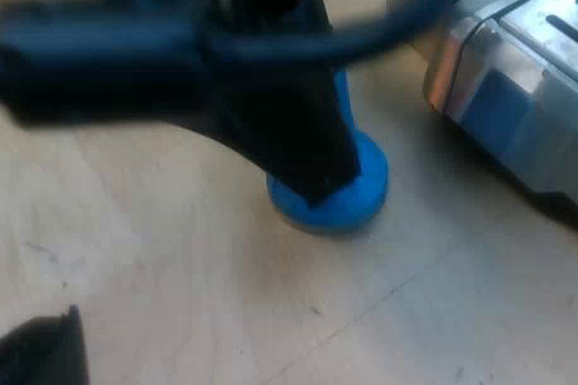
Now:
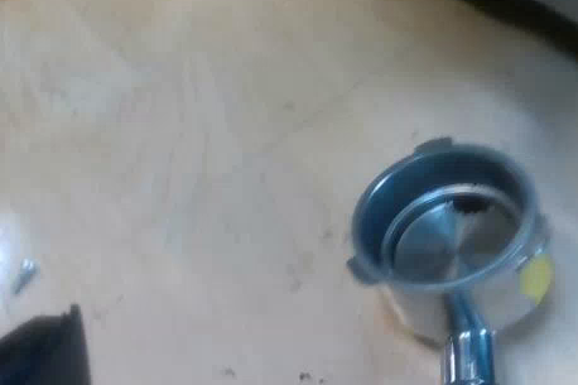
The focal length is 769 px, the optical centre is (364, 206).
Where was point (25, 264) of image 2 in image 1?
out of view
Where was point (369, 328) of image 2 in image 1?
out of view
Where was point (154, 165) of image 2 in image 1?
[153, 376]
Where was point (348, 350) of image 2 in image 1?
out of view
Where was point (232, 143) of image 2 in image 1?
[247, 356]
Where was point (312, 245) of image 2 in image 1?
out of view
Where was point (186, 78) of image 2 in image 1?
[197, 255]
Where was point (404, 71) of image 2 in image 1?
[451, 282]
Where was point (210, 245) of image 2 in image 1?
out of view
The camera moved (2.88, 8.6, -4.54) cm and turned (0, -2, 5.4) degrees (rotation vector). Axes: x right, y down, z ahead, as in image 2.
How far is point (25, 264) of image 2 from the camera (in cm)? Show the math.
In image 1: out of view, so can't triangulate
Depth by eye ≈ 30.6 cm
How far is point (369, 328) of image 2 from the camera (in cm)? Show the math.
In image 1: out of view, so can't triangulate
Depth by eye ≈ 26.4 cm
